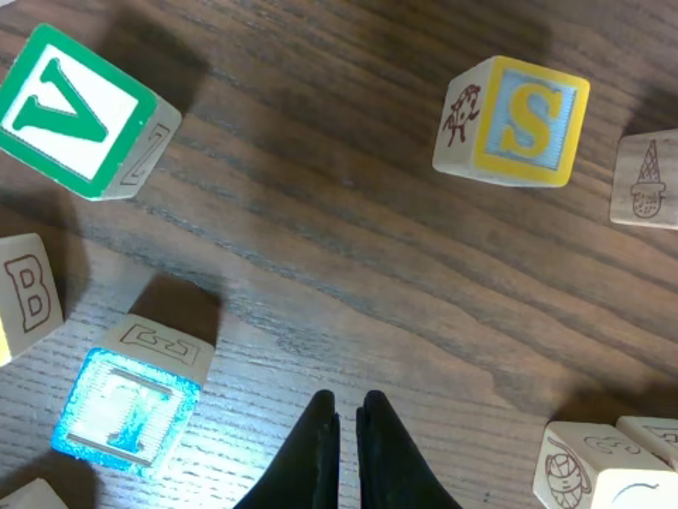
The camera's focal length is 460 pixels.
Q1. How far into the scene is point (326, 211), counting from the camera?
A1. 14.8 cm

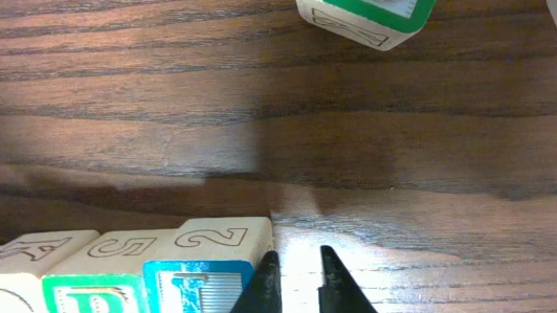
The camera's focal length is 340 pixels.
Q2. How far into the scene is point (106, 255), counting from the camera?
A2. 10.1 cm

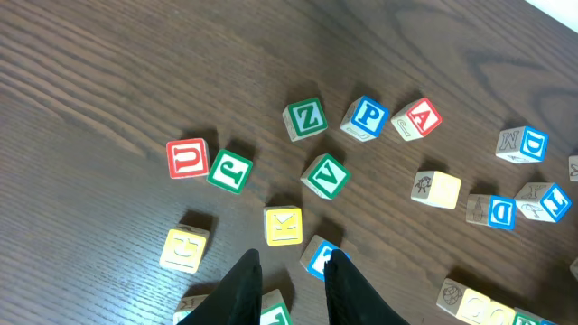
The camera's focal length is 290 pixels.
Q3. How far into the scene is point (59, 261), counting from the camera?
A3. 24.5 cm

